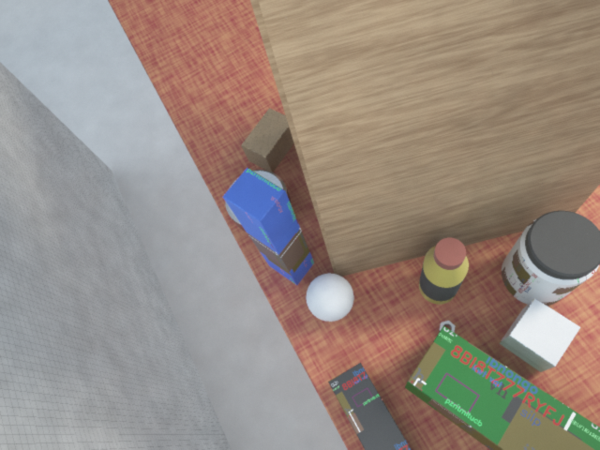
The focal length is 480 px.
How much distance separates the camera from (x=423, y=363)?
0.489m

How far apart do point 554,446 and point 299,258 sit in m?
0.313

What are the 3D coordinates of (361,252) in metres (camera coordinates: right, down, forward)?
(0.070, 0.032, 0.549)

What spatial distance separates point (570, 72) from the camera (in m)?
0.322

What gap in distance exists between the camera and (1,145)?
1.020m

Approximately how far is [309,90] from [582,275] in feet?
1.119

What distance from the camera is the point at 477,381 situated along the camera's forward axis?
47.4 centimetres

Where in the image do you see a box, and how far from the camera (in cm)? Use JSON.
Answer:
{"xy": [270, 224], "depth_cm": 45.3}

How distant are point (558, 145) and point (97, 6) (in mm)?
2344

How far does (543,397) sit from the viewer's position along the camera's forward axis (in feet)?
1.507

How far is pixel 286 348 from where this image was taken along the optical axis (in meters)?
1.461

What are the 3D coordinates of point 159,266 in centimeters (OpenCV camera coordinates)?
(-47.7, 14.2, 163.9)

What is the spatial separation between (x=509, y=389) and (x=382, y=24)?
0.377 metres

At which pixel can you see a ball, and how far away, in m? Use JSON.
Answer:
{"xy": [330, 297], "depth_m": 0.547}

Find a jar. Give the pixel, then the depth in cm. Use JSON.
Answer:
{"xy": [552, 258], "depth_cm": 46.8}

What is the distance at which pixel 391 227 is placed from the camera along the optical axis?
19.69 inches

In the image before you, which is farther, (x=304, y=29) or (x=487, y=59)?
(x=487, y=59)

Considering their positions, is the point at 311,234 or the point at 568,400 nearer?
the point at 568,400

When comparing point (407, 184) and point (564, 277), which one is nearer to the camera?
point (407, 184)

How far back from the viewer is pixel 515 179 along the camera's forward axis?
1.499 ft
